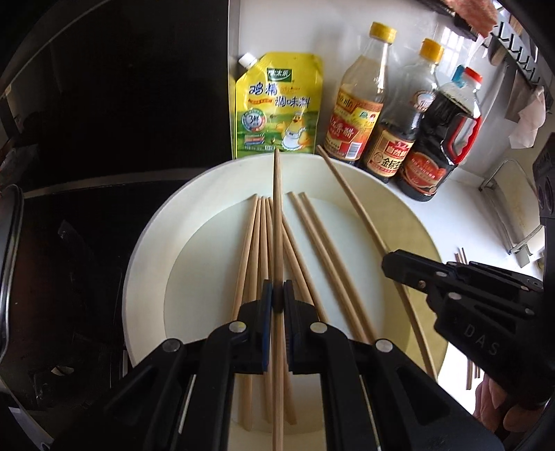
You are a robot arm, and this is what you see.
| depth reading for the spot at pixel (318, 303) | 0.191 meters |
| farther of the spot at pixel (256, 117) and the spot at pixel (182, 305) | The spot at pixel (256, 117) |
| depth to the spot at pixel (409, 77) | 0.178 meters |
| measured distance the spot at pixel (409, 77) to the spot at pixel (182, 290) | 0.367 meters |
| the spot at pixel (108, 331) camera distance | 0.164 meters |
| range to the spot at pixel (312, 284) | 0.200 meters |
| the spot at pixel (182, 290) depth | 0.187 meters |
